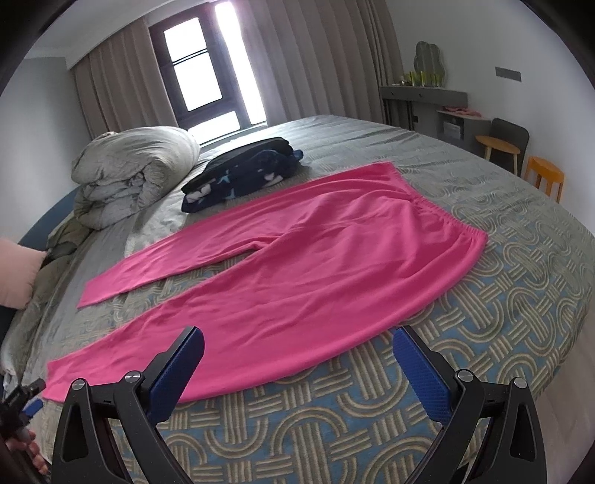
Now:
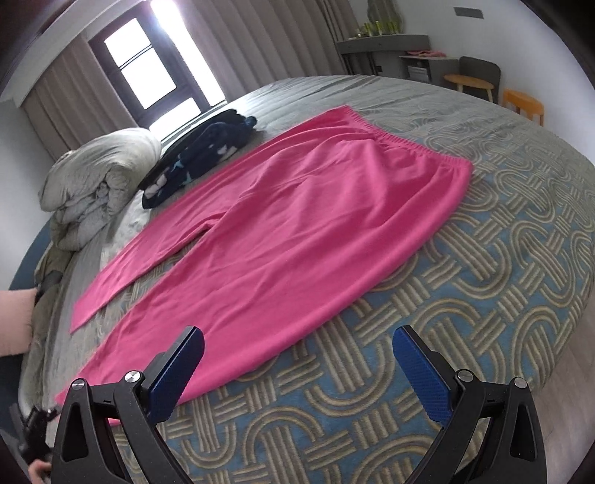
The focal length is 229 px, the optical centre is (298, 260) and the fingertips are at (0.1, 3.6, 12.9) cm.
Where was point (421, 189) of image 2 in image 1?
[444, 252]
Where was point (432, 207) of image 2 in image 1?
[450, 268]
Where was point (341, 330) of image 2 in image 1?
[371, 352]
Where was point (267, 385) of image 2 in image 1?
[304, 389]
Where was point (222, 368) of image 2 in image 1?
[260, 371]
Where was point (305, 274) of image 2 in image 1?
[345, 305]
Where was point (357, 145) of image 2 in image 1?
[396, 204]
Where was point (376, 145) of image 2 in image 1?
[412, 207]
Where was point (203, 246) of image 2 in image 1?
[251, 264]
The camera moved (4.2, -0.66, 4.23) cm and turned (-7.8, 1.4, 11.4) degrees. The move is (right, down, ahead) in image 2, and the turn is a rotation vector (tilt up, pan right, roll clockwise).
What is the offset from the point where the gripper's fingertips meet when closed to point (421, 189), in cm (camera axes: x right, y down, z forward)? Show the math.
In image 1: (444, 252)
Lens distortion: too large to triangulate
Estimated depth: about 18.8 cm
Right of the camera: about 11.8 cm
Down from the camera: about -6.7 cm
Offset = (right, down, depth) - fingertips = (11.8, -6.7, 18.8) - (0.1, 3.6, 12.9) = (11.7, -10.3, 5.9) cm
Between the fingers? no
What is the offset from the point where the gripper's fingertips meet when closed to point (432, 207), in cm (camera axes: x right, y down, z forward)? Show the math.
In image 1: (450, 268)
Lens distortion: too large to triangulate
Estimated depth: about 17.5 cm
Right of the camera: about 11.9 cm
Down from the camera: about -4.7 cm
Offset = (right, down, depth) - fingertips = (11.9, -4.7, 17.5) - (0.1, 3.6, 12.9) = (11.8, -8.3, 4.6) cm
Between the fingers? no
